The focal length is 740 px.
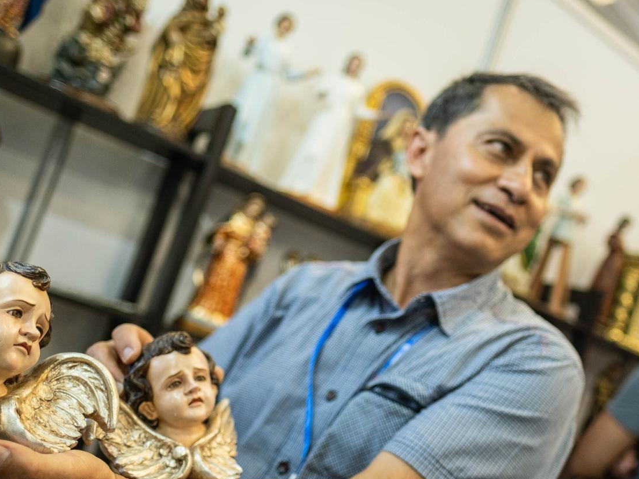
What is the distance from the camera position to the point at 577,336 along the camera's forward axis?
10.3 ft

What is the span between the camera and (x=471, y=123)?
1.38 metres

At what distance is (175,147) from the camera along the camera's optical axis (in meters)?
2.18

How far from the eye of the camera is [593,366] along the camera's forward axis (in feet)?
11.6

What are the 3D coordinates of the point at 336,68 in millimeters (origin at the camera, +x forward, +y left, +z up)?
(2771, -70, 625)

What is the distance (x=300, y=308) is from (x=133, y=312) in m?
0.84

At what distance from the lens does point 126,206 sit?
238cm

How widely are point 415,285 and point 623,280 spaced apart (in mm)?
2362

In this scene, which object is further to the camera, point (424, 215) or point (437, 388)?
point (424, 215)

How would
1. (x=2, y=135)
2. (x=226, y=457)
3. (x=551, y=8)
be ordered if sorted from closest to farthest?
(x=226, y=457), (x=2, y=135), (x=551, y=8)

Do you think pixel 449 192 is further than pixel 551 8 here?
No

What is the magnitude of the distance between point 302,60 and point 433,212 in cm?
148

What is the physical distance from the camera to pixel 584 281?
3.54 m

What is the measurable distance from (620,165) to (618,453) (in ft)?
6.46

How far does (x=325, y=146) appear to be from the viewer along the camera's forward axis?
2.48 meters

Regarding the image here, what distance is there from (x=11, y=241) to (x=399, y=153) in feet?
4.21

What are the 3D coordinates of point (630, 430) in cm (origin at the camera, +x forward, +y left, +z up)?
(206, -92, -56)

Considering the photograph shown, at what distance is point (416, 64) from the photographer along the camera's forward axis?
2951 mm

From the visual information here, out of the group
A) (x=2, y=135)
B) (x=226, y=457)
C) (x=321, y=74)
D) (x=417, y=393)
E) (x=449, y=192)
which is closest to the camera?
(x=226, y=457)

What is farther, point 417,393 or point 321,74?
point 321,74

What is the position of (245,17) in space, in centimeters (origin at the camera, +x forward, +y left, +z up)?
(255, 23, 73)

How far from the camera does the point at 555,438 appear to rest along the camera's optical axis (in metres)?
1.12

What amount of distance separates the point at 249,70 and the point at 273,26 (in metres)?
0.17
